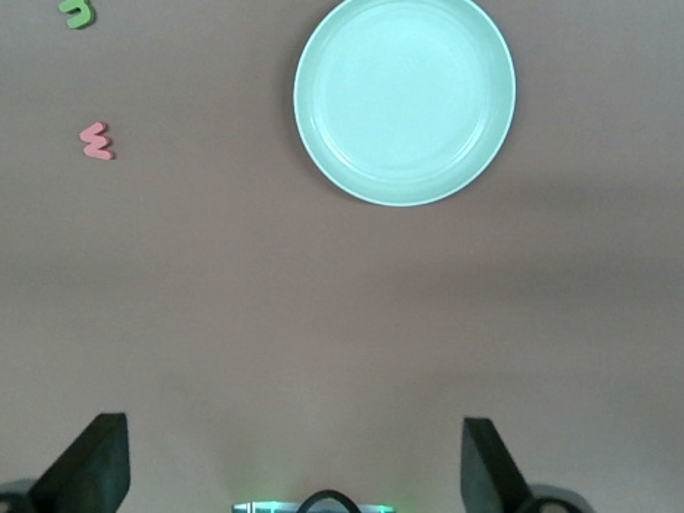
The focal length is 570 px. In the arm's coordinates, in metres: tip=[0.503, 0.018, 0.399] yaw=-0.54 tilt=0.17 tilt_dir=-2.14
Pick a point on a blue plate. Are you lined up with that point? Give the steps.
Blue plate: at (403, 81)
Spot straight below the gripper: (323, 171)
Offset right in the picture ≈ 0.075 m
Offset up in the picture ≈ 0.080 m
Picture right, in the arm's axes = (cos(yaw), sin(yaw)) = (cos(-0.54), sin(-0.54)) = (0.858, -0.514)
Picture up, in the arm's axes = (-sin(yaw), cos(yaw)) = (0.514, 0.858)
Move = offset right × picture right + offset up × picture up = 0.075 × (0.858, -0.514) + 0.080 × (0.514, 0.858) = (0.105, 0.030) m
Target = tip + move = (0.503, 0.018) + (0.105, 0.030) = (0.608, 0.048) m
Length of the move = √(0.105² + 0.030²) = 0.109 m
Lined up (within 0.02 m)? 0.109 ≥ 0.02, so no
